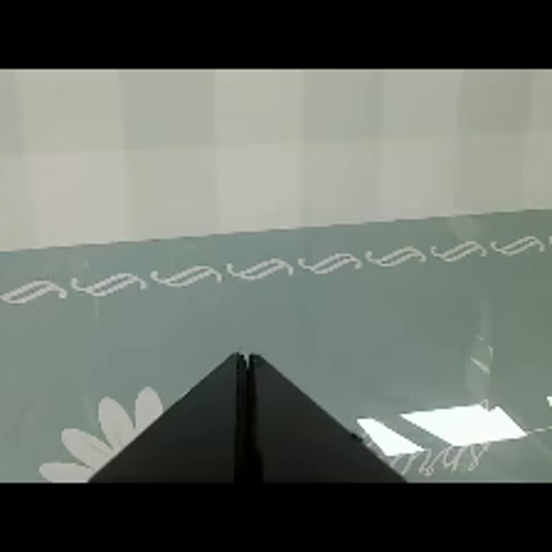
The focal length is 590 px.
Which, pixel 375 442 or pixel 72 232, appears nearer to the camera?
pixel 72 232

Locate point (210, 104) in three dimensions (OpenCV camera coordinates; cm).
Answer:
(-2.0, -7.7, 25.2)

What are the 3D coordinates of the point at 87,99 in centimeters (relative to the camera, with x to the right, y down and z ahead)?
(-6.9, -7.5, 24.0)

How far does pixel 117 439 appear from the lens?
0.284m

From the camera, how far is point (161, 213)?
0.853 feet

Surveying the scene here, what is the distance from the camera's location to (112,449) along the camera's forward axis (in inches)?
11.23

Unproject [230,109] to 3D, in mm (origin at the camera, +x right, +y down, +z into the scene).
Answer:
(-12, -76, 255)

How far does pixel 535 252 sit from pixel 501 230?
26mm

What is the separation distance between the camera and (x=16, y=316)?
0.843 feet

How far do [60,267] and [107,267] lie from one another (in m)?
0.020

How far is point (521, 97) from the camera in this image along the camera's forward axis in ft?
0.939

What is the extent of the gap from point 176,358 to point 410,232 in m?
0.130

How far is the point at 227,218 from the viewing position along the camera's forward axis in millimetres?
268

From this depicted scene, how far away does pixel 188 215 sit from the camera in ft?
0.864

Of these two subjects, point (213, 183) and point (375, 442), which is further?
point (375, 442)

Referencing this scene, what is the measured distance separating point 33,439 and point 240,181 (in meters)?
0.153

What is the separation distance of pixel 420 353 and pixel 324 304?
0.064m

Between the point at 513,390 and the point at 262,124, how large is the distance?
0.685ft

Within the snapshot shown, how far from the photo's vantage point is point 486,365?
1.072ft

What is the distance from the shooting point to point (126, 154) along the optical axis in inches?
9.82
